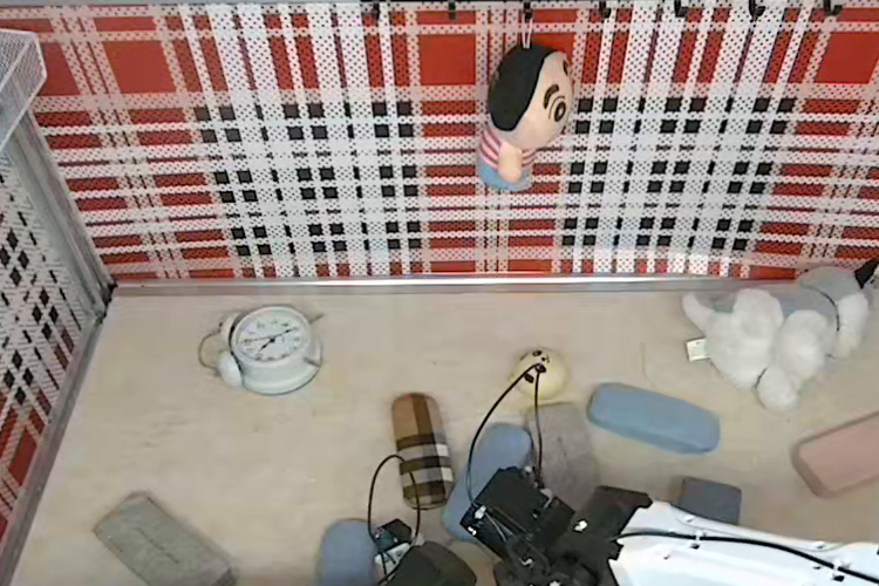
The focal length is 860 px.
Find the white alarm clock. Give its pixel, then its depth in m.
(273, 351), 1.107 m
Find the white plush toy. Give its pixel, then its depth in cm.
(769, 348), 106.7 cm
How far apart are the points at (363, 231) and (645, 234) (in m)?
0.408
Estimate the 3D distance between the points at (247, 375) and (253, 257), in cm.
23.8
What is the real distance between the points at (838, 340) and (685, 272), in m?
0.257
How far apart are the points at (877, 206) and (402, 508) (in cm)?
76.9
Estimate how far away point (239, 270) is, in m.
1.278
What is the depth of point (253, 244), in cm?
124.1
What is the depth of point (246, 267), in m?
1.277
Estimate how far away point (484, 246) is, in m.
1.268
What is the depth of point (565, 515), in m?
0.697
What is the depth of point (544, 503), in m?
0.698
